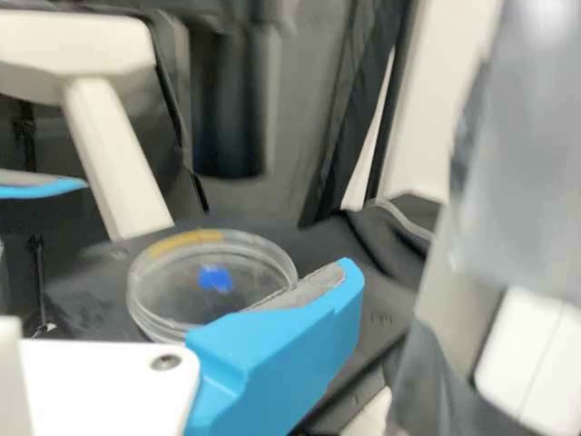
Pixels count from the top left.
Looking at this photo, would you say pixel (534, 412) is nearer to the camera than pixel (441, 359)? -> Yes.
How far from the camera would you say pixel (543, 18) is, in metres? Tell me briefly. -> Along the camera's viewing axis, pixel (543, 18) is 0.076 m out.
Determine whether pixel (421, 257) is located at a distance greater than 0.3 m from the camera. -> Yes.
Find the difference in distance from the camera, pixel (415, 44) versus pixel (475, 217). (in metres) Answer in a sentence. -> The camera's distance to pixel (415, 44) is greater than its distance to pixel (475, 217) by 0.750 m.
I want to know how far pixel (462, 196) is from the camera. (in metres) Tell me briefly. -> The scene depth at pixel (462, 196) is 0.097 m.
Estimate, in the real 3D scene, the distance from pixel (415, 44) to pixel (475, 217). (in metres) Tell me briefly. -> The estimated distance from pixel (475, 217) to pixel (415, 44) is 0.861 m.
